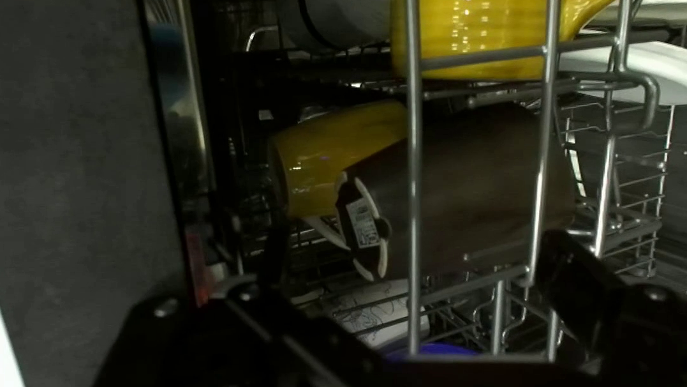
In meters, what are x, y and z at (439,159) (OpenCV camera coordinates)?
(0.049, -0.017, 0.240)

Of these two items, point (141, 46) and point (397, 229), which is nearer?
point (141, 46)

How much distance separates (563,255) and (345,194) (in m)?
0.135

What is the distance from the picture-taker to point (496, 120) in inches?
9.93

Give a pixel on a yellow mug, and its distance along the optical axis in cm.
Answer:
(477, 16), 20.2 cm

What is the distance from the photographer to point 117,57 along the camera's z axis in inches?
3.71

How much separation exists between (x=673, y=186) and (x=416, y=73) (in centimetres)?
56.2

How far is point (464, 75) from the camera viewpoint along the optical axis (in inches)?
8.26

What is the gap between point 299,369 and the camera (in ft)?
0.286

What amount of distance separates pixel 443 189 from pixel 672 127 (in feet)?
1.536

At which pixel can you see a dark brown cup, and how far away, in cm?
(464,188), 23.2 cm

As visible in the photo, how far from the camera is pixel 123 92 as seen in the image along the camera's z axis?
0.096 meters

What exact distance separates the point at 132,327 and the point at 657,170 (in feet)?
2.108

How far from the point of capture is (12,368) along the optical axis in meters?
0.100

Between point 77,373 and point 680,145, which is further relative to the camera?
point 680,145

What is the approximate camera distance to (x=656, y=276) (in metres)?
0.596

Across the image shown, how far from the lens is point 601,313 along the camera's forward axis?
128 mm

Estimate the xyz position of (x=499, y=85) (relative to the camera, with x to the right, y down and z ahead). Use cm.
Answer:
(7.2, -5.0, 21.9)

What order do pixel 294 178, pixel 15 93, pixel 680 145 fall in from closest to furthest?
pixel 15 93 → pixel 294 178 → pixel 680 145
